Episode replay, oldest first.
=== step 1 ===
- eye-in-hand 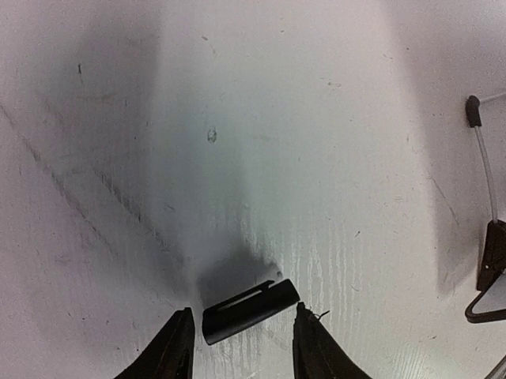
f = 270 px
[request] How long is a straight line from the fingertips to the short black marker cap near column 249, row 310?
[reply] 0.6 cm.
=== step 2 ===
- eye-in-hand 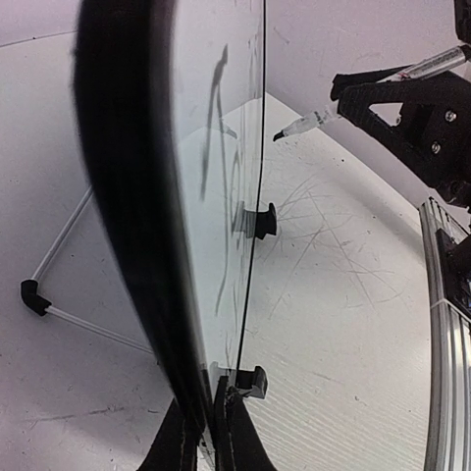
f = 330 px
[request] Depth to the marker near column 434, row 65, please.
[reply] 14.9 cm.
